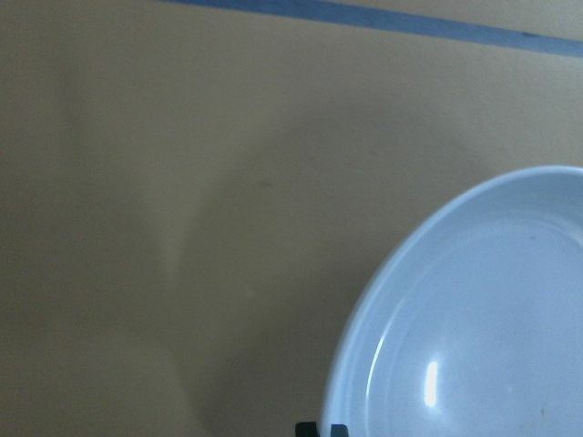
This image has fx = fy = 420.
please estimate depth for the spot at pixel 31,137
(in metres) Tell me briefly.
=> The depth of the spot at pixel 31,137 is 0.16 metres.
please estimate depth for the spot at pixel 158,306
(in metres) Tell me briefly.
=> The depth of the spot at pixel 158,306 is 0.18 metres.
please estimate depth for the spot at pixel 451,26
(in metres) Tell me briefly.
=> The depth of the spot at pixel 451,26 is 0.23 metres.
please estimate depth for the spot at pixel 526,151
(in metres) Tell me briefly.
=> The depth of the spot at pixel 526,151 is 0.25 metres.
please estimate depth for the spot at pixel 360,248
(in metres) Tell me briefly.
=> The depth of the spot at pixel 360,248 is 0.22 metres.
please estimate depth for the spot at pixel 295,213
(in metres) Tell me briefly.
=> The depth of the spot at pixel 295,213 is 0.20 metres.
